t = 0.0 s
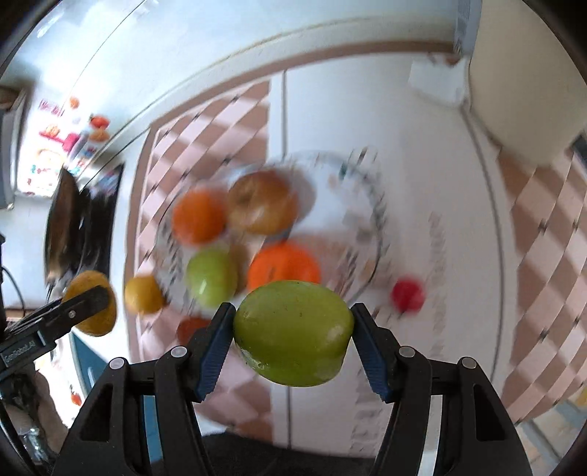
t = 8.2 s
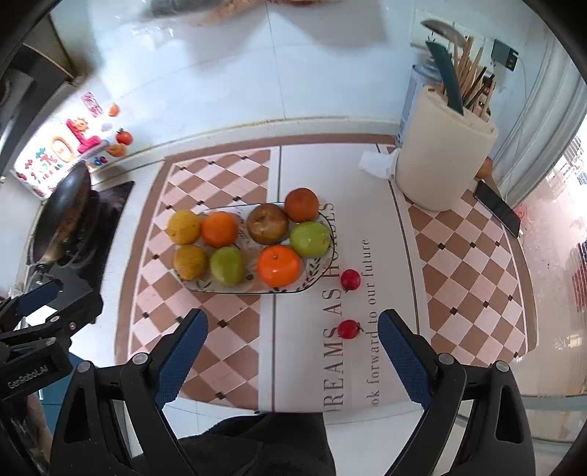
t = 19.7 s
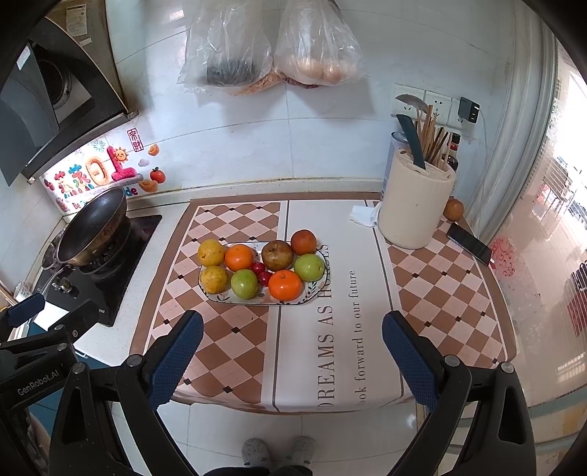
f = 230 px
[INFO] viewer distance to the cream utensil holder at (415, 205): 41.6 cm
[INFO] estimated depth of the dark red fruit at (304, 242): 44.7 cm
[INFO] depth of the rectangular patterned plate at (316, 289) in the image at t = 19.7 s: 43.3 cm
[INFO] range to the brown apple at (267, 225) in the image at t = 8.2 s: 32.6 cm
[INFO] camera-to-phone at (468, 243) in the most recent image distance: 48.4 cm
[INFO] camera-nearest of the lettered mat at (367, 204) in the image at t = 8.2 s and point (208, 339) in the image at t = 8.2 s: point (208, 339) in the image at t = 8.2 s
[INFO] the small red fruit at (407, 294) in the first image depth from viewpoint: 16.3 cm
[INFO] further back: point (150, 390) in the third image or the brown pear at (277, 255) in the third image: the brown pear at (277, 255) in the third image
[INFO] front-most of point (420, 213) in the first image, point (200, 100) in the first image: point (420, 213) in the first image
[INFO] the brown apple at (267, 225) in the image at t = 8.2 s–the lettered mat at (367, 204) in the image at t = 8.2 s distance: 19.3 cm
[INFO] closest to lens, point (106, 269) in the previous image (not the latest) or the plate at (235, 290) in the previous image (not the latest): the plate at (235, 290) in the previous image (not the latest)
